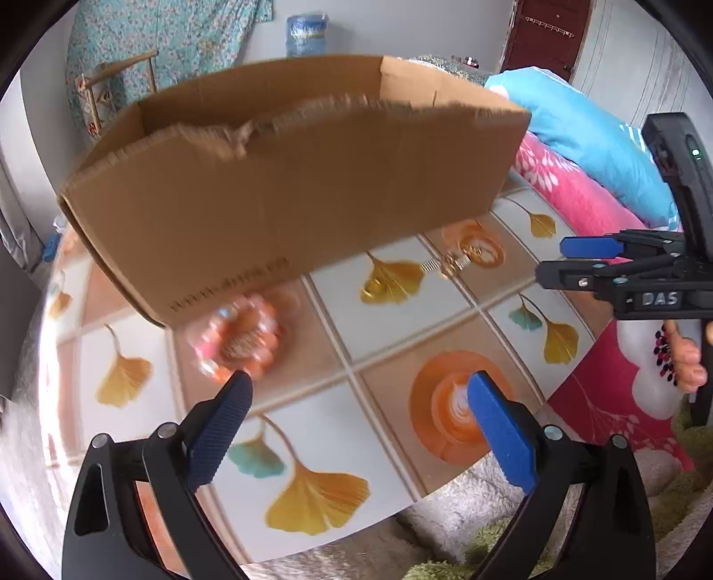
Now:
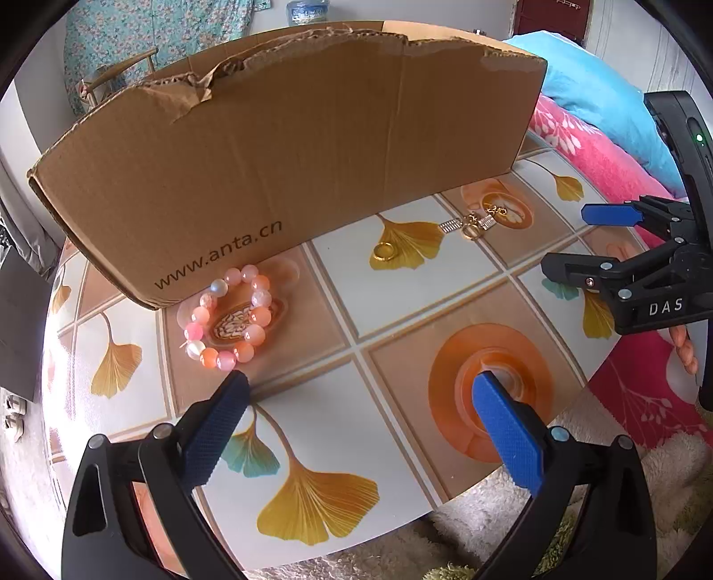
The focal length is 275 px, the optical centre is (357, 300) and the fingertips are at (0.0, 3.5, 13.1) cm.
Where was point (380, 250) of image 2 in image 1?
[369, 286]
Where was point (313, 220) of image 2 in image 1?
[313, 257]
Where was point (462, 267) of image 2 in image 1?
[439, 303]
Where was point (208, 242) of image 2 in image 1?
[222, 273]
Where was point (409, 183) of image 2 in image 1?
[399, 224]
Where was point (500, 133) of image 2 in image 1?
[482, 180]
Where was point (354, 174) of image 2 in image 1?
[353, 220]
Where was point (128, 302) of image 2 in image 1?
[138, 318]
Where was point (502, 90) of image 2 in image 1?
[488, 145]
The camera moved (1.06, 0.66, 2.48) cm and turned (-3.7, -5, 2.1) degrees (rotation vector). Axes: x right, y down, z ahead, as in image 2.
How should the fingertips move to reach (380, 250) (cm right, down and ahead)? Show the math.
In image 1: (369, 286)
Lens distortion: small
Without the rotation = (369, 286) rotated by (3.7, 5, -2.1) degrees = (392, 267)
Parallax in y = 267 − 250 = 17 px
Pixels from centre = 267 − 300 = -33 px
Depth = (focal length × move down − pixels from centre × move ahead) / parallax = (275 × 0.66 − (-33) × 2.48) / 17 = (181.5 − (-81.84)) / 17 = 263.34 / 17 = 15.5 cm
Right of the camera = (x − centre x) × depth / focal length = (380 − 357) × 15.5 / 275 = 1.3 cm
Down from the camera = (y − centre y) × depth / focal length = (250 − 300) × 15.5 / 275 = -2.8 cm
From the fingertips = (right, down, depth) − fingertips = (1.3, -2.8, 15.5) − (0.0, 3.5, 13.1) = (1.3, -6.3, 2.4) cm
If I closed now, would that point be between the fingertips? no
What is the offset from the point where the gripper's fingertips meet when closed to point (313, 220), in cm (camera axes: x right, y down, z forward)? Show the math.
In image 1: (313, 257)
Lens distortion: too large to triangulate
Depth ≈ 14.4 cm
Right of the camera ≈ -2.4 cm
Down from the camera ≈ -4.4 cm
From the fingertips = (right, down, depth) − fingertips = (-2.4, -4.4, 14.4) − (0.0, 3.5, 13.1) = (-2.4, -7.9, 1.3) cm
If I closed now, would that point be between the fingertips? no
